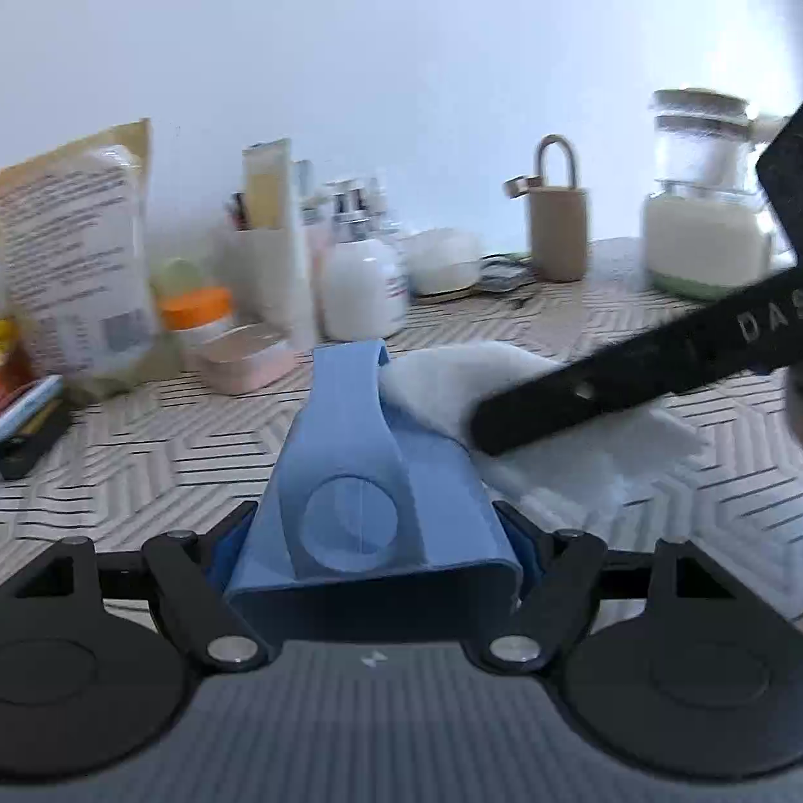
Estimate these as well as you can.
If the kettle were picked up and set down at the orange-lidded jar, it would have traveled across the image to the left.
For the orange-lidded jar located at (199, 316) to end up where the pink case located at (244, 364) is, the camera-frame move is 2.0 inches to the right, 1.7 inches down and 1.6 inches back.
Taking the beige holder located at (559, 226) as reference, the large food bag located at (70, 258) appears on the left side in the photo.
